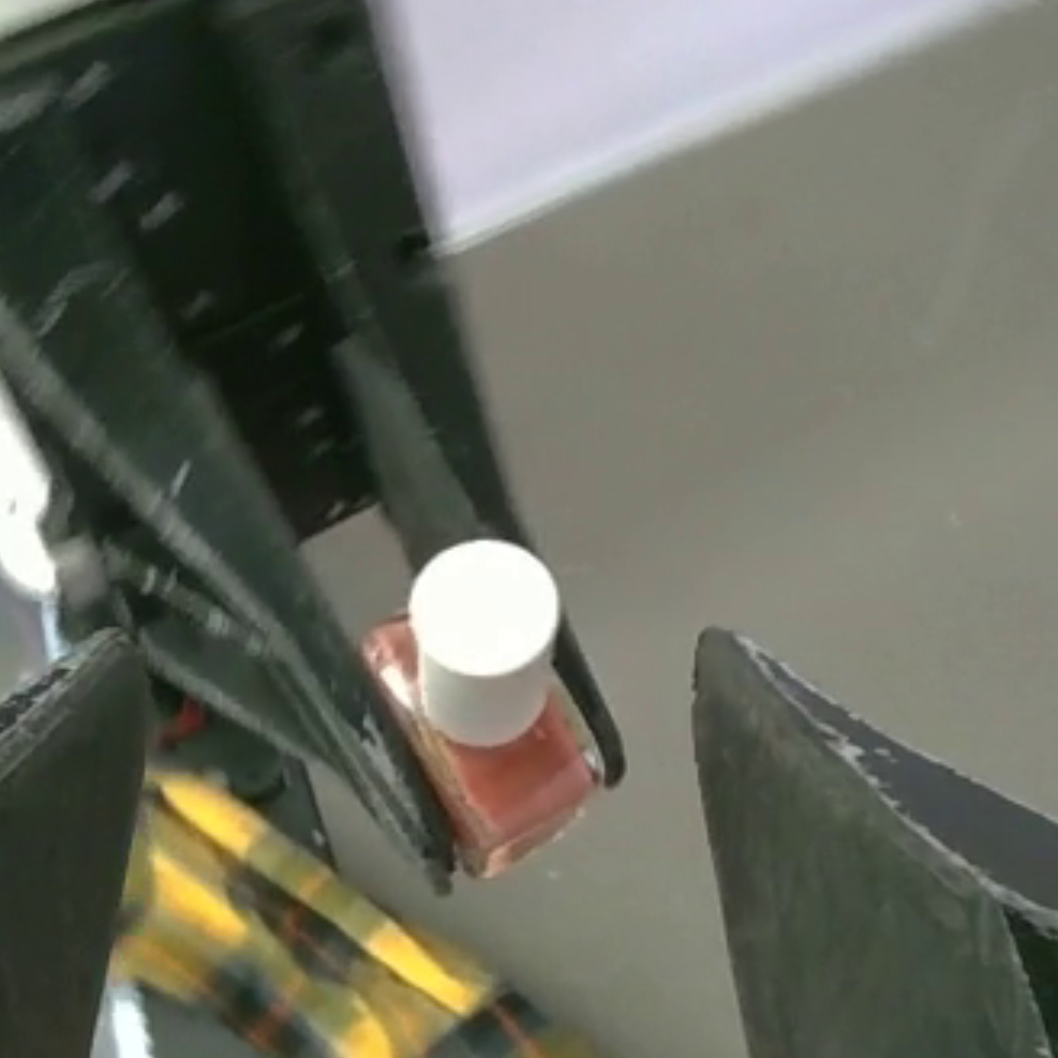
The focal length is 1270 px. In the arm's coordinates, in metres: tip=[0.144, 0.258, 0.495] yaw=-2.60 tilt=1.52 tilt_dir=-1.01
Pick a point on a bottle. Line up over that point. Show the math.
Bottle: at (464, 667)
Going straight down, the gripper lands at: (421, 654)
Error right in the image ≈ 0.007 m
Error up in the image ≈ -0.006 m
Image right, in the arm's axes = (cos(yaw), sin(yaw)) = (cos(-2.60), sin(-2.60)) = (-0.857, -0.516)
Image up, in the arm's axes = (-sin(yaw), cos(yaw)) = (0.516, -0.857)
Move = error right × image right + error up × image up = 0.007 × (-0.857, -0.516) + (-0.006) × (0.516, -0.857) = (-0.009, 0.002) m
New position = tip + move = (0.144, 0.258) + (-0.009, 0.002) = (0.135, 0.260) m
Length of the move = √((-0.009)² + 0.002²) = 0.009 m
Already lined up (within 0.02 m)? 0.009 < 0.02, so yes
